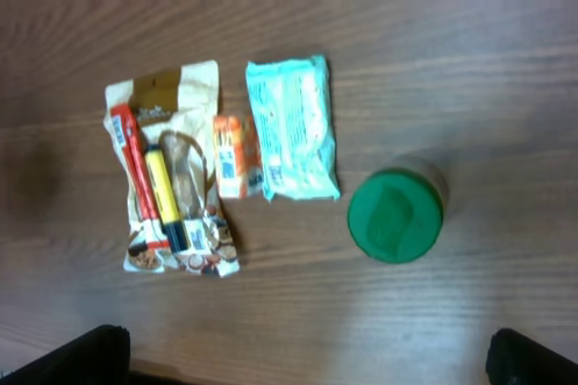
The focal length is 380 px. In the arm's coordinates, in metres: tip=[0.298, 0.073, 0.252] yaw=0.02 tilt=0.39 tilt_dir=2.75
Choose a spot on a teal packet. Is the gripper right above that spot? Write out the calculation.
Teal packet: pixel (292, 128)
Going straight down, the gripper lands at: (403, 194)
Error right in the picture ≈ -0.106 m
Error up in the picture ≈ 0.036 m
Picture right, in the arm's axes = (cos(yaw), sin(yaw)) = (cos(0.02), sin(0.02)) = (1.000, 0.020)
Picture up, in the arm's axes = (-sin(yaw), cos(yaw)) = (-0.020, 1.000)
Move = error right × picture right + error up × picture up = -0.106 × (1.000, 0.020) + 0.036 × (-0.020, 1.000) = (-0.107, 0.034) m
Target = tip + move = (0.298, 0.073) + (-0.107, 0.034) = (0.191, 0.107) m
Length of the move = √((-0.107)² + 0.034²) = 0.112 m
Lined up (within 0.02 m)? 0.112 ≥ 0.02, so no
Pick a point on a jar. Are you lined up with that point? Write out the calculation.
Jar: pixel (395, 215)
Going straight down, the gripper lands at: (403, 194)
Error right in the picture ≈ -0.003 m
Error up in the picture ≈ -0.016 m
Picture right, in the arm's axes = (cos(yaw), sin(yaw)) = (cos(0.02), sin(0.02)) = (1.000, 0.020)
Picture up, in the arm's axes = (-sin(yaw), cos(yaw)) = (-0.020, 1.000)
Move = error right × picture right + error up × picture up = -0.003 × (1.000, 0.020) + (-0.016) × (-0.020, 1.000) = (-0.003, -0.016) m
Target = tip + move = (0.298, 0.073) + (-0.003, -0.016) = (0.295, 0.057) m
Length of the move = √((-0.003)² + (-0.016)²) = 0.016 m
Lined up (within 0.02 m)? 0.016 < 0.02, so yes
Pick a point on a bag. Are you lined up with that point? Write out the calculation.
Bag: pixel (168, 175)
Going straight down, the gripper lands at: (403, 194)
Error right in the picture ≈ -0.247 m
Error up in the picture ≈ -0.015 m (measured parallel to the ground, though from here the point appears above the landing spot)
Picture right, in the arm's axes = (cos(yaw), sin(yaw)) = (cos(0.02), sin(0.02)) = (1.000, 0.020)
Picture up, in the arm's axes = (-sin(yaw), cos(yaw)) = (-0.020, 1.000)
Move = error right × picture right + error up × picture up = -0.247 × (1.000, 0.020) + (-0.015) × (-0.020, 1.000) = (-0.247, -0.020) m
Target = tip + move = (0.298, 0.073) + (-0.247, -0.020) = (0.051, 0.053) m
Length of the move = √((-0.247)² + (-0.020)²) = 0.248 m
Lined up (within 0.02 m)? 0.248 ≥ 0.02, so no
